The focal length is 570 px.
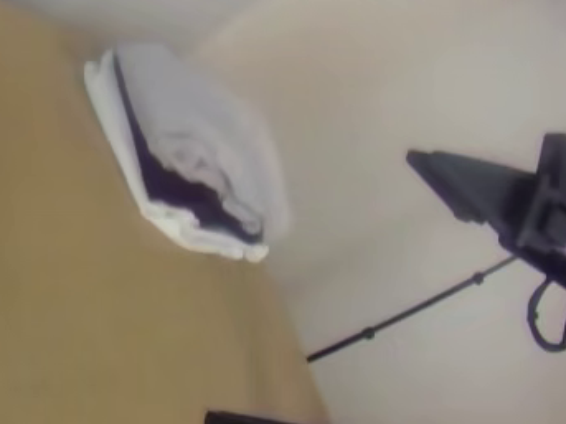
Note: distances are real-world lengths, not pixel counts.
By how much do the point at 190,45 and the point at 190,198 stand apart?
0.67 meters

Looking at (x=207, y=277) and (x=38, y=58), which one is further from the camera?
(x=207, y=277)

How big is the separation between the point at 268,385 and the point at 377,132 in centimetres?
140.6

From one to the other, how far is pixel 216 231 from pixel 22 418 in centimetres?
39.2

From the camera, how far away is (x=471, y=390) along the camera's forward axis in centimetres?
156.4

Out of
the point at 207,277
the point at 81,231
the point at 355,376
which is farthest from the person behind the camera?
the point at 355,376

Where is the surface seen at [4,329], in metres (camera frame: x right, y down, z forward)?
(-0.161, 0.069, 0.298)

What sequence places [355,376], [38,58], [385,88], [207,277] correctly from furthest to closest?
[385,88], [355,376], [207,277], [38,58]

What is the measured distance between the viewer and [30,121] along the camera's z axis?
0.45 m

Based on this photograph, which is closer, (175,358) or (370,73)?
(175,358)

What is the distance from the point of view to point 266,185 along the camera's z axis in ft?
2.26

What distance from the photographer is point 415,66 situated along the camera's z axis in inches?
74.54

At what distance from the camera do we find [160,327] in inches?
18.68

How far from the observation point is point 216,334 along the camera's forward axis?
1.884ft

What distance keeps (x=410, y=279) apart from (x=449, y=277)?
0.14m

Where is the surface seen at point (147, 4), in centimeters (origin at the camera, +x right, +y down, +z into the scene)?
(-21.9, -38.0, 97.2)

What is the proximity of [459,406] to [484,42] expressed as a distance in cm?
116.6

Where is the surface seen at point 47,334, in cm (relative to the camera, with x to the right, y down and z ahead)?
(-14.8, 7.8, 33.2)

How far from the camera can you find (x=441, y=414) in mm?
1583

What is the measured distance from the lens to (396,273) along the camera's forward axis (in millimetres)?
1872

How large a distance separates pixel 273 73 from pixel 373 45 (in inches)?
13.46

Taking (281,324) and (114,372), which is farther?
(281,324)

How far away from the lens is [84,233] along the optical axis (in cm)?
43.5
